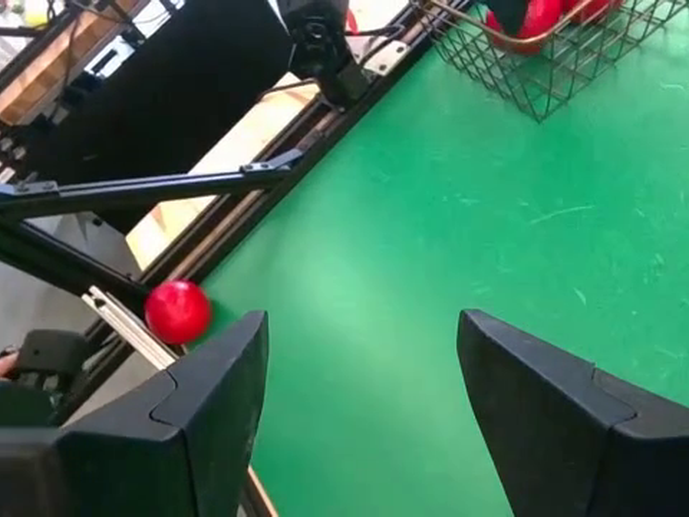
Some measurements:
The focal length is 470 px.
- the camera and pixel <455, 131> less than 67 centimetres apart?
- yep
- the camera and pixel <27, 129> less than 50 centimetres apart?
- nope
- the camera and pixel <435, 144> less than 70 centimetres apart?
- yep
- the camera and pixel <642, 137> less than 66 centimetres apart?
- yep
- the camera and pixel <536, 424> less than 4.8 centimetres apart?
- nope
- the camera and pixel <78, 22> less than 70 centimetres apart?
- nope
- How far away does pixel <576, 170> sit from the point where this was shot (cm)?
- ~42.6 centimetres
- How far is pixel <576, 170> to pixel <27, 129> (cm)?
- ~147.7 centimetres
